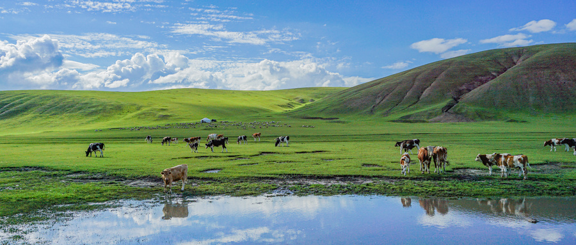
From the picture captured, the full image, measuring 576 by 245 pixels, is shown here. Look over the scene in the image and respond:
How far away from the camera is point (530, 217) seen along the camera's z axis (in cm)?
1290

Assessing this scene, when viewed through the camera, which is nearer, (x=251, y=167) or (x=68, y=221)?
(x=68, y=221)

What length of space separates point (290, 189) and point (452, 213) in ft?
26.6

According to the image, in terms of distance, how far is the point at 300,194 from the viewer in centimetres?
1698

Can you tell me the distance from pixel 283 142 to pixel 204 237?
36628 millimetres

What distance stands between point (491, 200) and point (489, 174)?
6196 millimetres

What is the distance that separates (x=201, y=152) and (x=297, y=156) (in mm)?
11507

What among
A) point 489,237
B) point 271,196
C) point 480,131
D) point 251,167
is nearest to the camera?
point 489,237

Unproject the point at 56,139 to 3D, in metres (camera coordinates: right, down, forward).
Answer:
(-45.93, 3.30, 64.38)

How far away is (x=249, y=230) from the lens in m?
12.2

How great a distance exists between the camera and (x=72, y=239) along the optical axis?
36.1 ft

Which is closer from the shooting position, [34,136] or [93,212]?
[93,212]

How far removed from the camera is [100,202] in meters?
15.6

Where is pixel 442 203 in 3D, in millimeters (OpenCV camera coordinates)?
(7146, 3728, 14992)

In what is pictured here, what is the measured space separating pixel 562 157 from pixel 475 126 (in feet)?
179

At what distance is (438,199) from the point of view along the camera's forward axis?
15.6 meters

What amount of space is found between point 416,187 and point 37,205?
18.6m

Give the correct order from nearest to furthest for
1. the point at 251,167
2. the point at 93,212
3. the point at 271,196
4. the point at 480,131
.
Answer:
the point at 93,212
the point at 271,196
the point at 251,167
the point at 480,131

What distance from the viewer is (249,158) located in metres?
30.1

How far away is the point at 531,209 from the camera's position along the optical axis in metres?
13.9

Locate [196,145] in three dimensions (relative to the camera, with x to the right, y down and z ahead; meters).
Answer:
(-10.27, 2.58, 36.25)

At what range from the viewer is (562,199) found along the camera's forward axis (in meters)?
15.2

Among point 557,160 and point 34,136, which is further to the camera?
point 34,136
